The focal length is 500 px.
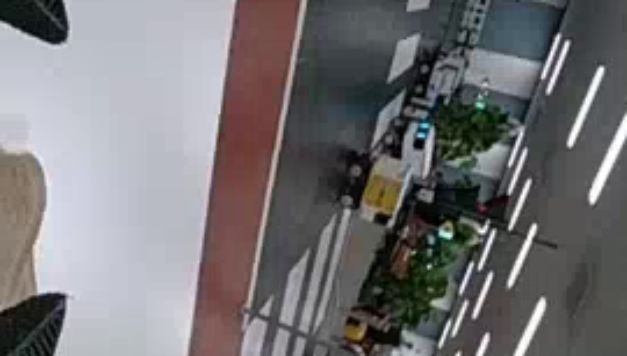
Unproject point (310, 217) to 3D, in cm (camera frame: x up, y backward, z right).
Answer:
(-38.2, -492.6, -4.8)

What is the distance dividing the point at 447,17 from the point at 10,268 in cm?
1074.6

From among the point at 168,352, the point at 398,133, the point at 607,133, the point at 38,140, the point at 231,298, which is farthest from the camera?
the point at 398,133

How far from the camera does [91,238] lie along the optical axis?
16.92 inches

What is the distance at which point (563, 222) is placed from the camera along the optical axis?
23.365 feet

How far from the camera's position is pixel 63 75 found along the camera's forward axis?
34.1 centimetres

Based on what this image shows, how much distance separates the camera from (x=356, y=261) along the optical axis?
27.755 feet

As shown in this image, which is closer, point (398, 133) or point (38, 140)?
point (38, 140)

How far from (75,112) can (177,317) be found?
0.374 meters

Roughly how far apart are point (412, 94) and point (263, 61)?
6665mm

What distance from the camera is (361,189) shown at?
19.430 ft

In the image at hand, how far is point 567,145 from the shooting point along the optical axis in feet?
27.463

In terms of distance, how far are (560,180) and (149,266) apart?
8.533 m

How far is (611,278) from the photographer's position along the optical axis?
4838 millimetres

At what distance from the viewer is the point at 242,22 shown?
244.9cm

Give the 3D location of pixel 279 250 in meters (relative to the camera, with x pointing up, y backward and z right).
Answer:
(-0.614, -4.313, -0.299)

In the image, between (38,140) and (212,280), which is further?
(212,280)

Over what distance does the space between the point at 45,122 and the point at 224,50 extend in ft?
0.794

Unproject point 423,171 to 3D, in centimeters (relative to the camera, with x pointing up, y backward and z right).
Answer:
(10.3, -729.2, 153.5)

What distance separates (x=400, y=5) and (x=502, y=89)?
9314 millimetres

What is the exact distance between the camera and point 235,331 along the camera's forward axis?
3944mm

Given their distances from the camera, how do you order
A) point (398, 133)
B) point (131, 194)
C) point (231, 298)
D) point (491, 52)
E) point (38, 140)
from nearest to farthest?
1. point (38, 140)
2. point (131, 194)
3. point (231, 298)
4. point (398, 133)
5. point (491, 52)
